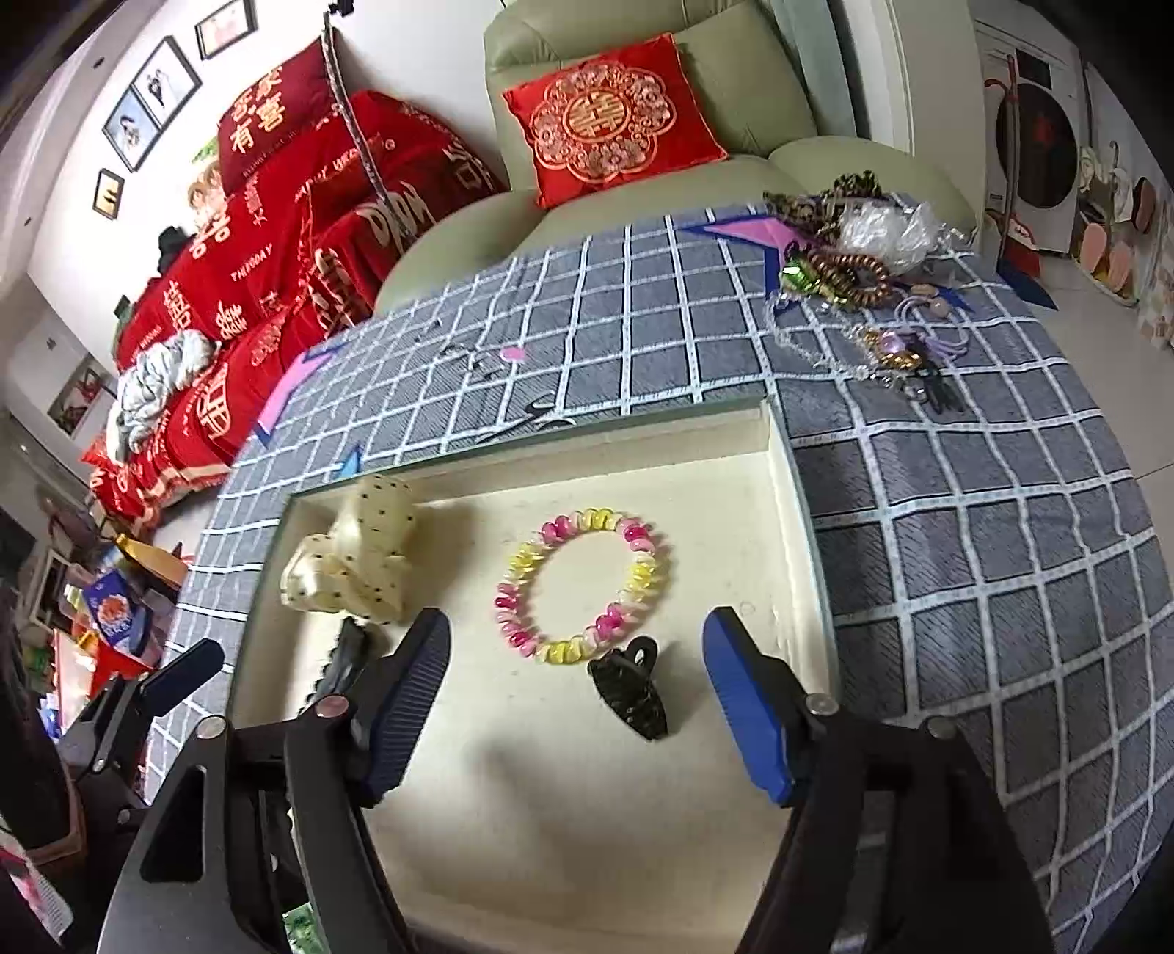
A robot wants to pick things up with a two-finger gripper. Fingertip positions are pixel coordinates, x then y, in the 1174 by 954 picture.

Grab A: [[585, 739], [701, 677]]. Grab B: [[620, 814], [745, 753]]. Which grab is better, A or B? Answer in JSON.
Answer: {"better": "A", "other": "misses"}

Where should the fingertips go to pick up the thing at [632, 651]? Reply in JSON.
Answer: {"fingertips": [[585, 721], [695, 664]]}

